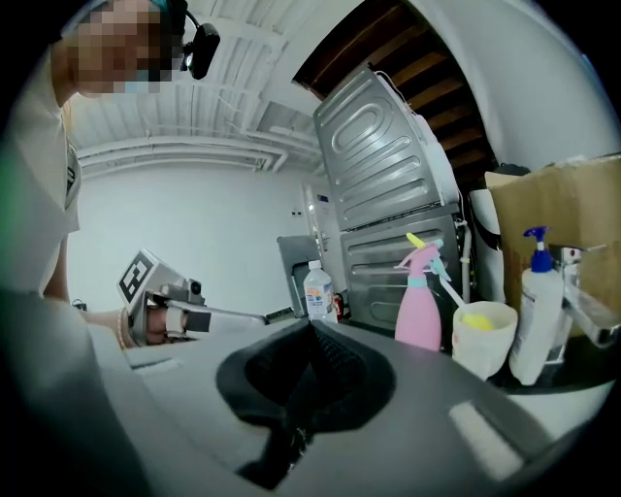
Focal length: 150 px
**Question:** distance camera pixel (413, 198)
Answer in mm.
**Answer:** roughly 449 millimeters

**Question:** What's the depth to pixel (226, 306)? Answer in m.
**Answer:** roughly 1.540 meters

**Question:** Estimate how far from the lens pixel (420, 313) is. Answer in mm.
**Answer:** roughly 191 millimeters

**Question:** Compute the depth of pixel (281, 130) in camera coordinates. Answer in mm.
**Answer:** roughly 1509 millimeters

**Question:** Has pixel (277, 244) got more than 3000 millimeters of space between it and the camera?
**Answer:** no

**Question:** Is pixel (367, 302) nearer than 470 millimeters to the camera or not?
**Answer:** no

